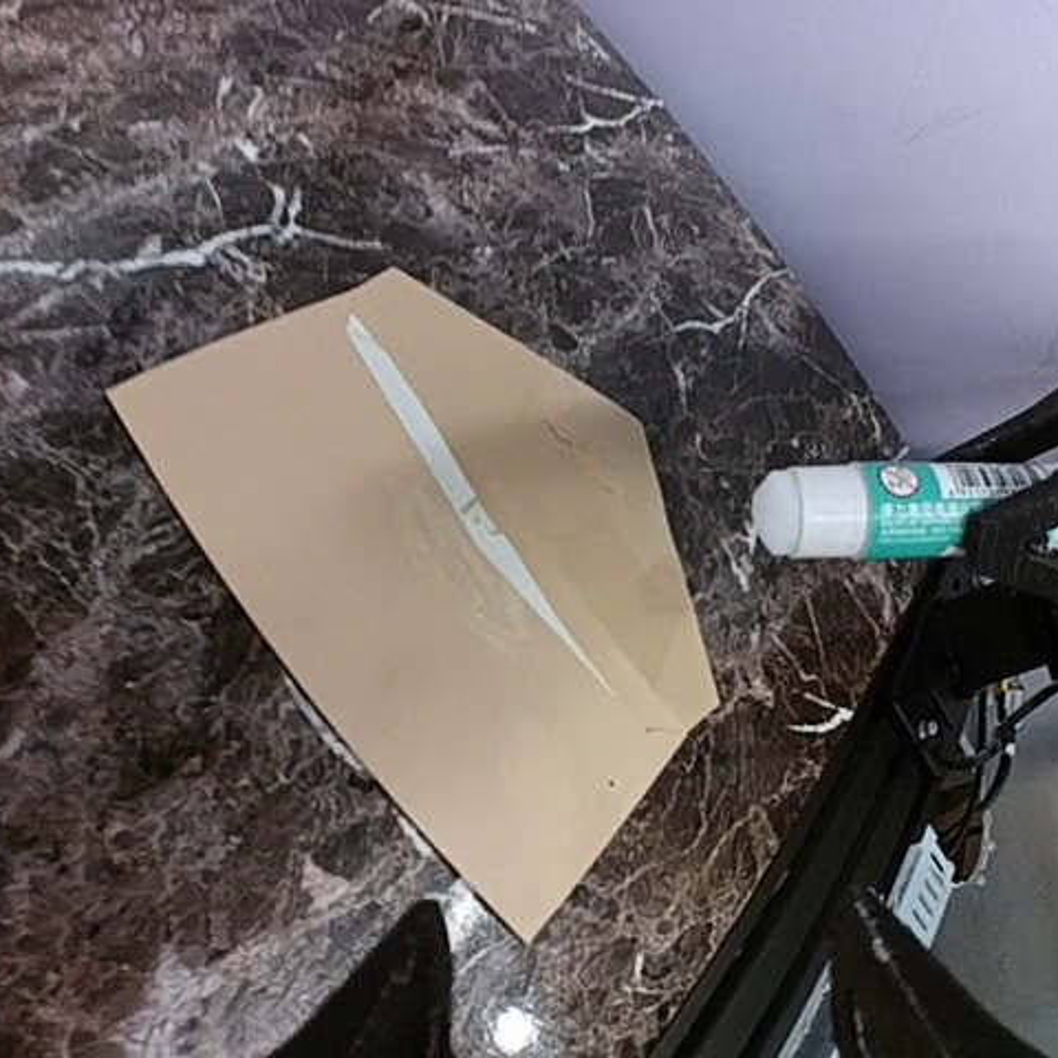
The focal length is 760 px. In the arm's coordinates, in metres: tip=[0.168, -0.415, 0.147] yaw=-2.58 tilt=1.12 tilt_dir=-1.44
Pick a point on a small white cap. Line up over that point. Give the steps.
Small white cap: at (810, 508)
Where the gripper would land: (327, 920)
Error right in the picture ~ 0.049 m
Error up in the picture ~ 0.087 m
Picture right, in the arm's axes = (cos(yaw), sin(yaw)) = (cos(-2.58), sin(-2.58)) = (-0.846, -0.533)
Picture up, in the arm's axes = (-sin(yaw), cos(yaw)) = (0.533, -0.846)
Move = error right * picture right + error up * picture up = 0.049 * (-0.846, -0.533) + 0.087 * (0.533, -0.846) = (0.005, -0.100) m
Target = tip + move = (0.168, -0.415) + (0.005, -0.100) = (0.173, -0.515) m
Distance to move = sqrt(0.005**2 + (-0.100)**2) = 0.100 m
Lined up to begin with (within 0.02 m)? 0.100 >= 0.02, so no
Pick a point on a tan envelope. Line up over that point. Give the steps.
Tan envelope: at (516, 699)
Where the gripper would land: (327, 920)
Error right in the picture ~ 0.055 m
Error up in the picture ~ 0.079 m
Picture right, in the arm's axes = (cos(yaw), sin(yaw)) = (cos(-2.58), sin(-2.58)) = (-0.846, -0.533)
Picture up, in the arm's axes = (-sin(yaw), cos(yaw)) = (0.533, -0.846)
Move = error right * picture right + error up * picture up = 0.055 * (-0.846, -0.533) + 0.079 * (0.533, -0.846) = (-0.004, -0.096) m
Target = tip + move = (0.168, -0.415) + (-0.004, -0.096) = (0.164, -0.511) m
Distance to move = sqrt((-0.004)**2 + (-0.096)**2) = 0.096 m
Lined up to begin with (within 0.02 m)? 0.096 >= 0.02, so no
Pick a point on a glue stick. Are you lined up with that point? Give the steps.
Glue stick: at (882, 512)
Where the gripper would land: (327, 920)
Error right in the picture ~ 0.063 m
Error up in the picture ~ 0.087 m
Picture right, in the arm's axes = (cos(yaw), sin(yaw)) = (cos(-2.58), sin(-2.58)) = (-0.846, -0.533)
Picture up, in the arm's axes = (-sin(yaw), cos(yaw)) = (0.533, -0.846)
Move = error right * picture right + error up * picture up = 0.063 * (-0.846, -0.533) + 0.087 * (0.533, -0.846) = (-0.007, -0.107) m
Target = tip + move = (0.168, -0.415) + (-0.007, -0.107) = (0.161, -0.522) m
Distance to move = sqrt((-0.007)**2 + (-0.107)**2) = 0.107 m
Lined up (within 0.02 m)? 0.107 >= 0.02, so no
